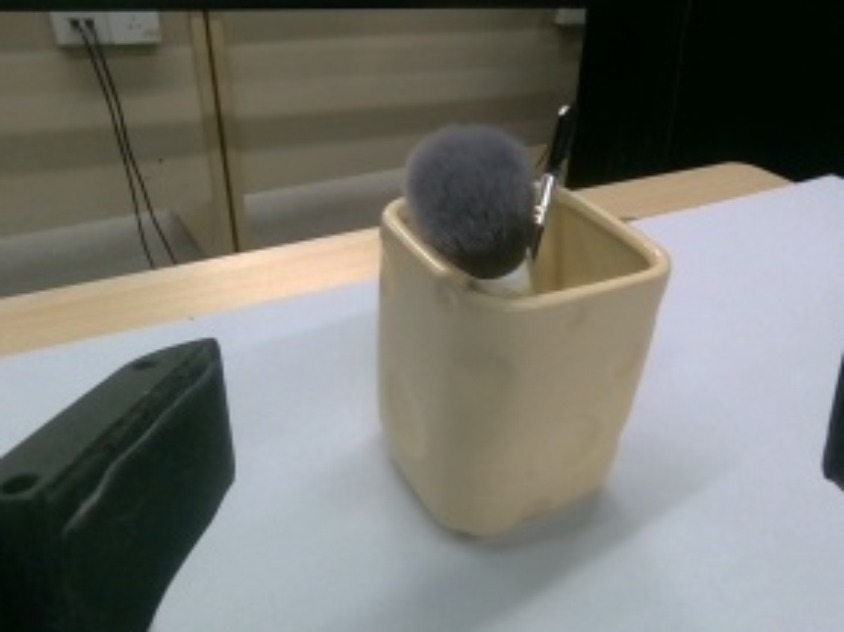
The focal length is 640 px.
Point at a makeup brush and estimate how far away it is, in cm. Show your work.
Pixel: (471, 169)
Edges: (469, 124), (469, 274)
Span in pixels = 274 - 124 = 150 px
Physical span: about 3.7 cm
Distance = focal length * physical span / span in pixels = 640 * 3.7 / 150 = 15.8 cm
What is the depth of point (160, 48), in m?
1.193
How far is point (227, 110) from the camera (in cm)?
133.3
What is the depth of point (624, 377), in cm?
22.2
